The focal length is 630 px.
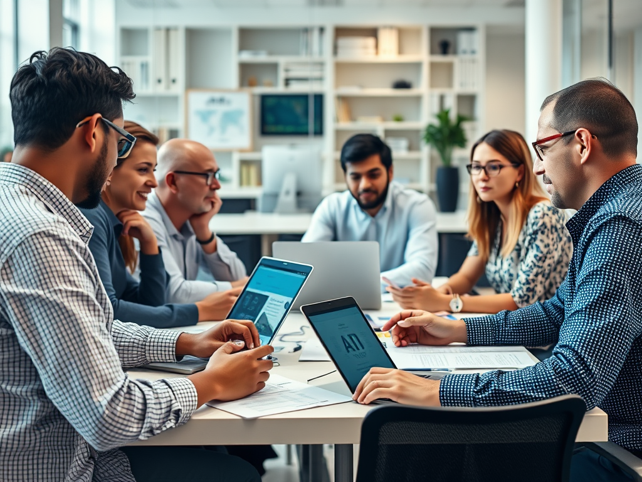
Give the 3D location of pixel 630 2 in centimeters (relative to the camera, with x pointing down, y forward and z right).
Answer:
(-130, 344, 170)

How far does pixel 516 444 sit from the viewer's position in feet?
3.13

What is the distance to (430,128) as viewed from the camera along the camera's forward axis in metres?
7.26

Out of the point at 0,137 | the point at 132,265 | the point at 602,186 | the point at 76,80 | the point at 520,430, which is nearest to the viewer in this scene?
the point at 520,430

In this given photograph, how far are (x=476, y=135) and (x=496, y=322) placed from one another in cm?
649

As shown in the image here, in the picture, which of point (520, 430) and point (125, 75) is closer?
point (520, 430)

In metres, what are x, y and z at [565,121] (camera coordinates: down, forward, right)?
(-0.26, 1.35, 0.52)

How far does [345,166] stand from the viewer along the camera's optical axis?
10.1 feet

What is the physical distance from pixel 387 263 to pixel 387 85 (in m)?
5.22

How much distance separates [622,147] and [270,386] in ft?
2.93

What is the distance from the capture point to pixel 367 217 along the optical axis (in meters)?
3.14

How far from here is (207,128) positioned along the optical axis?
25.3 feet

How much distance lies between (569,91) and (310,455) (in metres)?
1.30

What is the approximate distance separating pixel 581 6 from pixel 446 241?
1839 millimetres

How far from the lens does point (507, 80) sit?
808 centimetres

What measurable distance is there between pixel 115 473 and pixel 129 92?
0.74 metres

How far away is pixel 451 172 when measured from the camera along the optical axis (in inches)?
246

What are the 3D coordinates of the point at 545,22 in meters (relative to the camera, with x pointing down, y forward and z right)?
(-1.52, 4.38, 1.57)

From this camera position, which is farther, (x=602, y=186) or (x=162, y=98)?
(x=162, y=98)

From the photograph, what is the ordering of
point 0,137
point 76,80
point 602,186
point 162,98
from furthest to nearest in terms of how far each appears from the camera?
point 162,98 → point 0,137 → point 602,186 → point 76,80

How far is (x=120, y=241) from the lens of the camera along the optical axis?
2137 mm

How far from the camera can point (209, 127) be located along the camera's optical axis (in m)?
7.71

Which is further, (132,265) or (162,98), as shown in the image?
(162,98)
